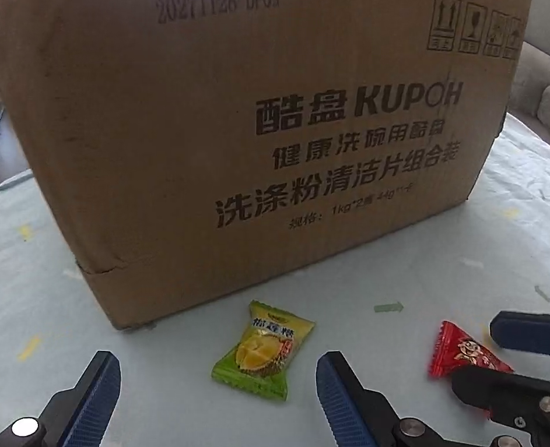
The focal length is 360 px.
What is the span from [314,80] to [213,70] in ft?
0.109

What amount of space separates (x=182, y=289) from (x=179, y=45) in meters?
0.098

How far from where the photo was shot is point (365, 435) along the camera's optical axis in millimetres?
72

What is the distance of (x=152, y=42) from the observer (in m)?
0.076

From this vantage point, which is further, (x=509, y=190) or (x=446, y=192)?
(x=509, y=190)

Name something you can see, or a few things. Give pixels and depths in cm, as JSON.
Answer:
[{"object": "cardboard box", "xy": [252, 113], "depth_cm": 10.4}, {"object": "red candy", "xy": [463, 352], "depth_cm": 13.3}, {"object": "green durian candy", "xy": [261, 350], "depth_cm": 13.2}]

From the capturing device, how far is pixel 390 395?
0.431 ft

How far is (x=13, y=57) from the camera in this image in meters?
0.060

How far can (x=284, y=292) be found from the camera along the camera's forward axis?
6.60 inches

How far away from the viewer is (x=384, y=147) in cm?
14.3

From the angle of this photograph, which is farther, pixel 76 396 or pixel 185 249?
pixel 185 249

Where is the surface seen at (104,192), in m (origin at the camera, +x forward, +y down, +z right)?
(0.096, -0.010, -0.049)

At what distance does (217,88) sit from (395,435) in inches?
3.91

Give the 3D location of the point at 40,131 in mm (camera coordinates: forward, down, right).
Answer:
(75, -25, -58)

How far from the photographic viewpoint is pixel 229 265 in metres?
0.148

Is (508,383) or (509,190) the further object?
(509,190)

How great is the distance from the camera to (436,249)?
0.634 ft

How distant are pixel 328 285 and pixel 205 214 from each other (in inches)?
3.08
